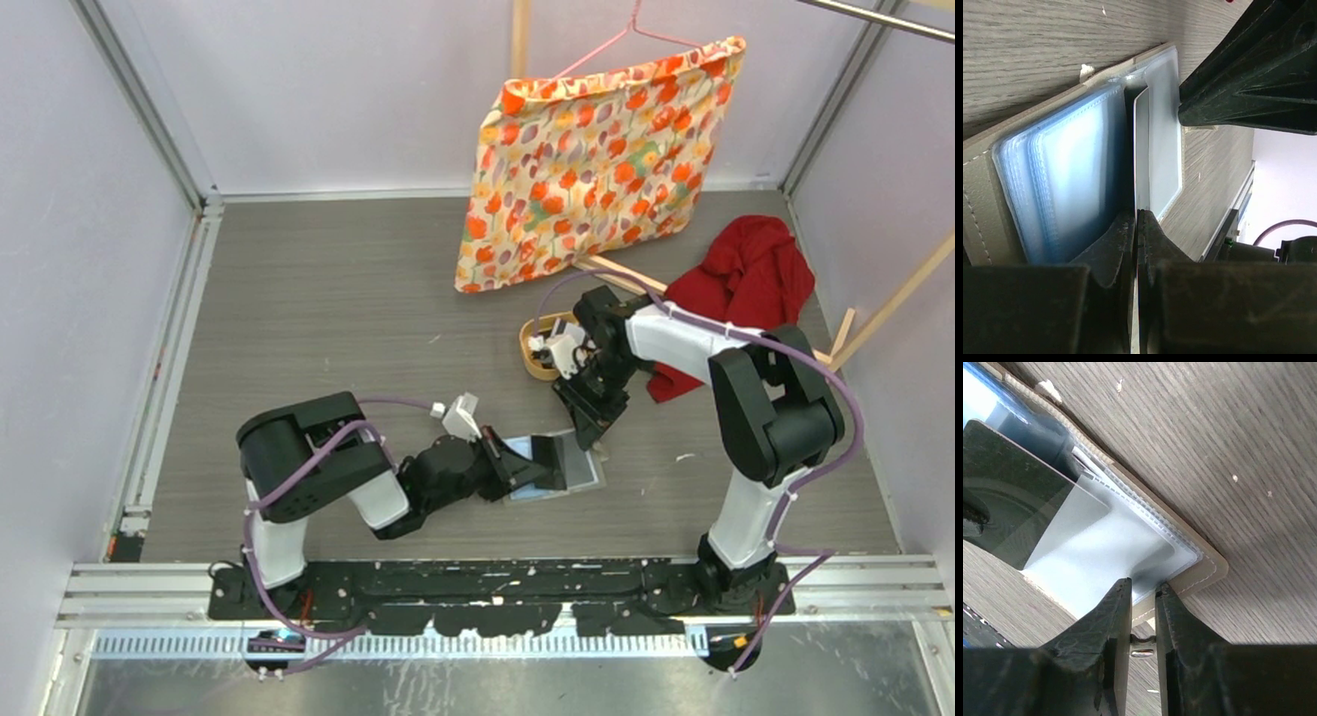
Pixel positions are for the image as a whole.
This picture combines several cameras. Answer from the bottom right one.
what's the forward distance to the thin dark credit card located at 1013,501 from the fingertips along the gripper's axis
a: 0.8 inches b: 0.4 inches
a: 0.8 inches
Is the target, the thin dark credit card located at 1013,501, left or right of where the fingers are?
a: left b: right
a: left
